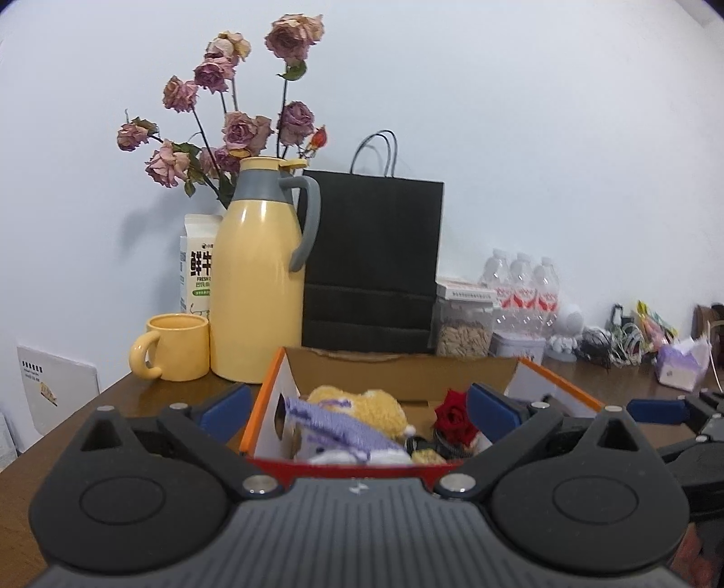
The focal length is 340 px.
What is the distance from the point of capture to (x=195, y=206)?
2.123ft

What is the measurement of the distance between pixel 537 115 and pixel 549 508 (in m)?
0.859

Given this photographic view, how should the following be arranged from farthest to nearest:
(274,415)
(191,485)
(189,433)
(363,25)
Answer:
(363,25) → (274,415) → (189,433) → (191,485)

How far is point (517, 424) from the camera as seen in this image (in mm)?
97

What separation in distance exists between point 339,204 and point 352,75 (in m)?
0.323

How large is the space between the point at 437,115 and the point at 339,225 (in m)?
0.344

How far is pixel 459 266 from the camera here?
0.697 metres

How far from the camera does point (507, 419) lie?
10.4 cm

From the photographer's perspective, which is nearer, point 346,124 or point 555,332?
point 346,124

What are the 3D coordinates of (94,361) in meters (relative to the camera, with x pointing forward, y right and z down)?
(0.691, -0.713, 0.159)

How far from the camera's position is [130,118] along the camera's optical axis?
0.595 meters

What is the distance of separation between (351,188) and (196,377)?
1.299ft

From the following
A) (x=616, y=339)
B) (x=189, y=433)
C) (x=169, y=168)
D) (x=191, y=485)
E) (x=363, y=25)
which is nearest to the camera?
(x=191, y=485)

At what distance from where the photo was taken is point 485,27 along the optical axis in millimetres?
588

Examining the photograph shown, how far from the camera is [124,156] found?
24.16 inches

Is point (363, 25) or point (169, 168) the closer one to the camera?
point (169, 168)

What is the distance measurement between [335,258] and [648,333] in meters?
0.841

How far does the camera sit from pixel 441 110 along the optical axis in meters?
0.634

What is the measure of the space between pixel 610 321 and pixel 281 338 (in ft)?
2.725

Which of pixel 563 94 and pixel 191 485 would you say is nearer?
pixel 191 485

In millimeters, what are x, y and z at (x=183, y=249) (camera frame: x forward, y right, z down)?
(496, -288, -86)

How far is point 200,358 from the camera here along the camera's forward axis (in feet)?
1.415

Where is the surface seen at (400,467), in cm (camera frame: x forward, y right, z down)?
(18.6, 2.4, 9.9)
